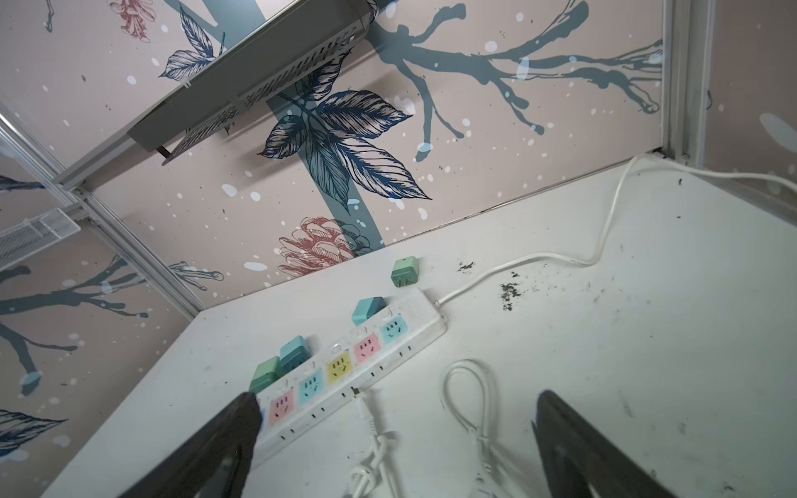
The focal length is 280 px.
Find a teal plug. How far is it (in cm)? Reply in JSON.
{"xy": [369, 305], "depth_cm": 44.5}
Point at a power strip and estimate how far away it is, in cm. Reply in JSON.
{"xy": [305, 396], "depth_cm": 35.2}
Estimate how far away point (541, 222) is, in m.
0.457
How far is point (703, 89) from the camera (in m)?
0.416
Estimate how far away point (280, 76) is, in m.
0.375
